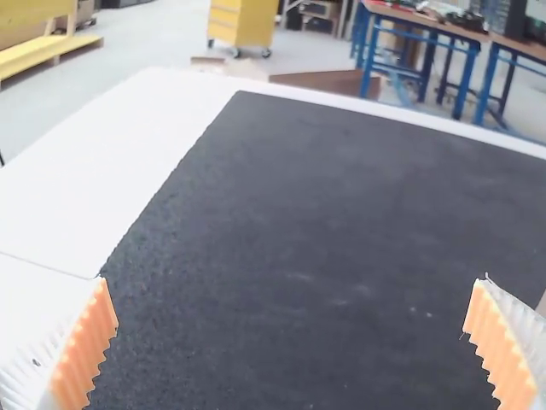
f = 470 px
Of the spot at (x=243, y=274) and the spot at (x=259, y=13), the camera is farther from the spot at (x=259, y=13).
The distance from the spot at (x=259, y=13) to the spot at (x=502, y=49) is 3.17 m.
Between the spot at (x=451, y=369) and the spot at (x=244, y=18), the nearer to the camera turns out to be the spot at (x=451, y=369).
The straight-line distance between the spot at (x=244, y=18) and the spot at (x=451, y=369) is 5.34 m.
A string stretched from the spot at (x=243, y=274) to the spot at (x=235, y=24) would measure 5.19 m.
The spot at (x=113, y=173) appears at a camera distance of 0.55 m.
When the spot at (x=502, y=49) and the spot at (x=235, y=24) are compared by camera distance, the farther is the spot at (x=235, y=24).
